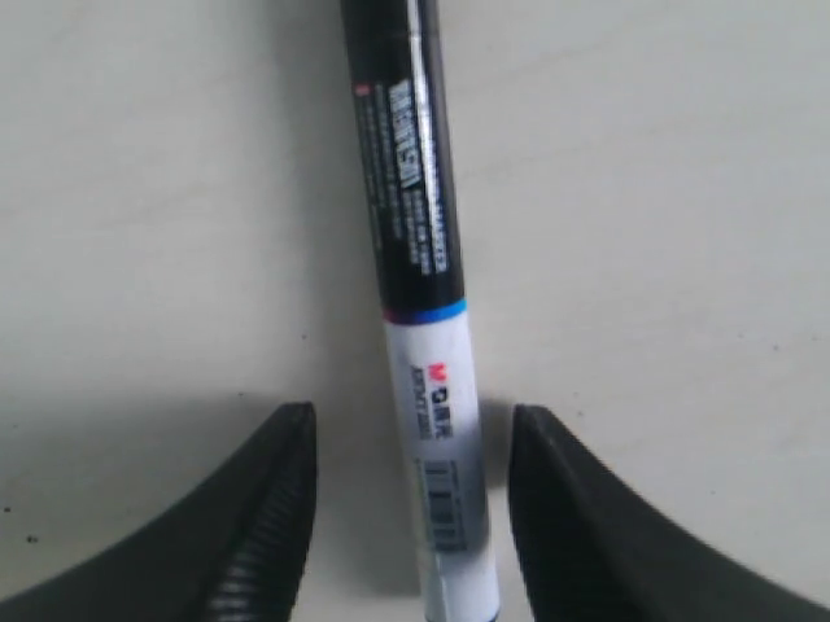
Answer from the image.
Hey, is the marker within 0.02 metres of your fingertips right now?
No
